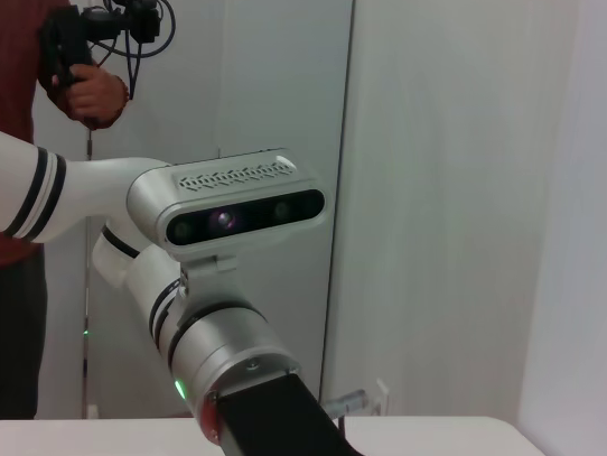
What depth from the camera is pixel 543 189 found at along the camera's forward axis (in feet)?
3.360

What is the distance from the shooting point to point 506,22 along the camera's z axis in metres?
1.161

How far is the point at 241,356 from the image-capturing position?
299mm

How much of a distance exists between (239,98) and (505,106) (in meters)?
1.103

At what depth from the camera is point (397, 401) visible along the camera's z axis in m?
1.566

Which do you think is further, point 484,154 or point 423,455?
point 484,154

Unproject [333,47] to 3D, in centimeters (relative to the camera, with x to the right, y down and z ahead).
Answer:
(9.1, -55.2, 206.9)

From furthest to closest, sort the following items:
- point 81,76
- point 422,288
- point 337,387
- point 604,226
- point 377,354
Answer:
1. point 337,387
2. point 377,354
3. point 422,288
4. point 81,76
5. point 604,226

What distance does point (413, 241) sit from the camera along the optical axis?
150.1cm

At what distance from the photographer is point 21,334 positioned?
50.82 inches

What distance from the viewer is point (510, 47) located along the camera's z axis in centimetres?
114.5

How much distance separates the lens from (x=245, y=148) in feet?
6.953

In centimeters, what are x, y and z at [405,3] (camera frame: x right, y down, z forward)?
(24.6, -53.8, 162.3)

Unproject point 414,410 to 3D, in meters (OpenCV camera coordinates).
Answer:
(0.239, 0.391, 1.459)

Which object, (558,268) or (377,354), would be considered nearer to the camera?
(558,268)

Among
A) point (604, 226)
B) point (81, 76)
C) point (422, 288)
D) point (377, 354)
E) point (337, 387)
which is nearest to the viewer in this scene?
point (604, 226)

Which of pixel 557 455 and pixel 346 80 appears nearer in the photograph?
pixel 557 455

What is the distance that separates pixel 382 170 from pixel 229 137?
0.587m

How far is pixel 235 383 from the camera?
297 mm

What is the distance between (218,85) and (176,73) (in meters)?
0.131

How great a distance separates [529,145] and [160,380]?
62.15 inches

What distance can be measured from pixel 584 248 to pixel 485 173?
49.5 cm

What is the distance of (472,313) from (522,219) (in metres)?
0.227
